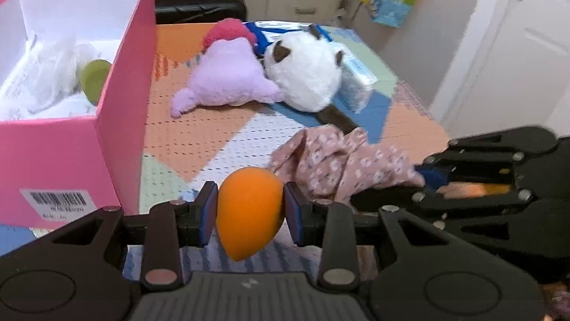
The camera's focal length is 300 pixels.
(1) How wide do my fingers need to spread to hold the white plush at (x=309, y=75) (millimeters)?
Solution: About 68 millimeters
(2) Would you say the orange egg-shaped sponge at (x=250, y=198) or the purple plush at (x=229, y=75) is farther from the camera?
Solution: The purple plush
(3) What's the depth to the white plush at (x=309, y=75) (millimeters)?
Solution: About 282 millimeters
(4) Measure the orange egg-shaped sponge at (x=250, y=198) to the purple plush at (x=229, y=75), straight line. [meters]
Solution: About 0.167 meters
